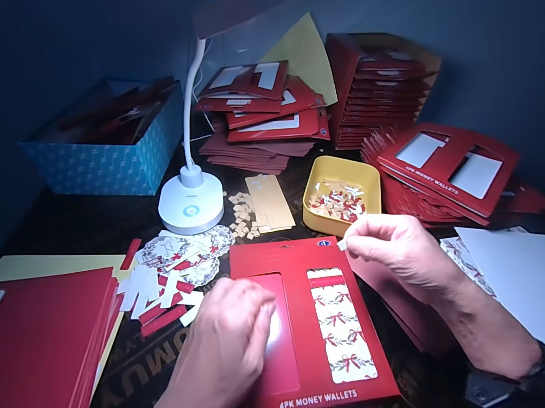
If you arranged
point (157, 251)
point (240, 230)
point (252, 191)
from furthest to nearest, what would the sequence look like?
point (252, 191), point (240, 230), point (157, 251)

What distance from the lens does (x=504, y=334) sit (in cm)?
21.9

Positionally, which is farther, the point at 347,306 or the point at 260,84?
the point at 260,84

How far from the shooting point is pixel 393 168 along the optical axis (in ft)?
1.522

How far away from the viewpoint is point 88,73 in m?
0.604

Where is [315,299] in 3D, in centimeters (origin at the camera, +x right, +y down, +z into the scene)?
(6.2, 13.9, 35.7)

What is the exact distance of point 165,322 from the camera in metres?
0.338

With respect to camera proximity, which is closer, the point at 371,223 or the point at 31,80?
the point at 371,223

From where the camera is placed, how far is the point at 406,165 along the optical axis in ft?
1.486

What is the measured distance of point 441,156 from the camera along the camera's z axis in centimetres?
48.7

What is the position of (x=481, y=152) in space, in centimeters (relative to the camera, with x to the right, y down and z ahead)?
(43.0, -10.6, 50.7)

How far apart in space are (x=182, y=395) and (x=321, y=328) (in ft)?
0.659

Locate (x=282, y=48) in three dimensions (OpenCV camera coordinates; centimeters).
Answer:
(2.7, -42.9, 67.4)

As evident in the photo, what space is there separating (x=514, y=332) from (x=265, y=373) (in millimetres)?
249

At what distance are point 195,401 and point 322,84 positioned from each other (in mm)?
696

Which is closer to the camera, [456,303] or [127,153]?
[456,303]

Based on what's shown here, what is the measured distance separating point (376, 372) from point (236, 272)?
222 mm

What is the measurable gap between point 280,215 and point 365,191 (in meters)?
0.217

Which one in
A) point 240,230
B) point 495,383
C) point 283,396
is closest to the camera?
point 495,383

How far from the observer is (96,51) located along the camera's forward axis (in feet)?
2.010

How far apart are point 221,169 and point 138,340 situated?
0.385 metres

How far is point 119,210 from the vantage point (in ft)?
1.600

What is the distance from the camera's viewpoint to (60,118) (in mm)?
539
